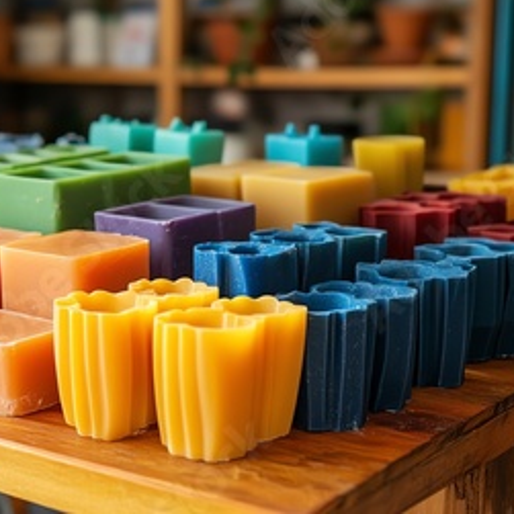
<question>Is the blue soap bar at column 334, row 361 located more distant from the camera compared to the wooden shelf at column 332, row 78? (yes/no)</question>
<answer>no</answer>
<question>Is pixel column 480, row 338 located more distant from the camera compared to pixel column 453, row 160? (yes/no)</question>
<answer>no</answer>
<question>Is pixel column 68, row 318 located more distant from the camera compared to pixel column 175, row 173? (yes/no)</question>
<answer>no</answer>
<question>What is the direct line distance between the blue soap bar at column 334, row 361 and the wooden shelf at column 332, row 78 in centimeters? A rough figure will do.</question>
<answer>148</answer>
